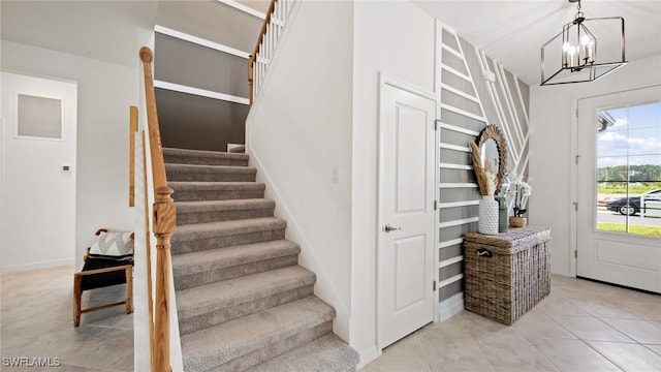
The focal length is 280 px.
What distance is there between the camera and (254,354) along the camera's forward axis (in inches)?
66.8

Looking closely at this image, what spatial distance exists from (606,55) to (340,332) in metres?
4.34

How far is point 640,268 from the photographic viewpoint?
333 centimetres

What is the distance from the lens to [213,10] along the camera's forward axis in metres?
4.06

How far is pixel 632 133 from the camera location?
341 cm

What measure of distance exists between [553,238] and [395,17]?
12.6 ft

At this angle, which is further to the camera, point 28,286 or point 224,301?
point 28,286

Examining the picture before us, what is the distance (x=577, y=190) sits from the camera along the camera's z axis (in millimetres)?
3805

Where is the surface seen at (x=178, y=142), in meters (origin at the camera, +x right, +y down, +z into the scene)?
(-2.18, -0.63, 3.99)

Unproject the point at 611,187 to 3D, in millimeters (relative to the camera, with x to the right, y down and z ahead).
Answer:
(3574, 20, 3541)

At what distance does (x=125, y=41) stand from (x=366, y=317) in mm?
4081

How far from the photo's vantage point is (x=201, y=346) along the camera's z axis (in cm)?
159

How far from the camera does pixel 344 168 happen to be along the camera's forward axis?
6.54 ft

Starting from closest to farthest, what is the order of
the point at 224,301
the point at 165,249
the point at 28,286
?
the point at 165,249 → the point at 224,301 → the point at 28,286

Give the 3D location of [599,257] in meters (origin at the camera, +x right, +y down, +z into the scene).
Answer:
(3.49, 0.93, 3.62)

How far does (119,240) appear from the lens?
329cm

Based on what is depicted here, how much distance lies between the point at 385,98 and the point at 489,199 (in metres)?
1.58

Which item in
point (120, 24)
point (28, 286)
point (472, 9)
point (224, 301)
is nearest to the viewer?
point (224, 301)

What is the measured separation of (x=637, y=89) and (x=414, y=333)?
3.98 meters

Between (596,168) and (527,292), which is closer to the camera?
(527,292)

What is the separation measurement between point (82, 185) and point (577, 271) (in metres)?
6.71

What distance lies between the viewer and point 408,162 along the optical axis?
91.5 inches

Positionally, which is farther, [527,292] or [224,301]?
[527,292]
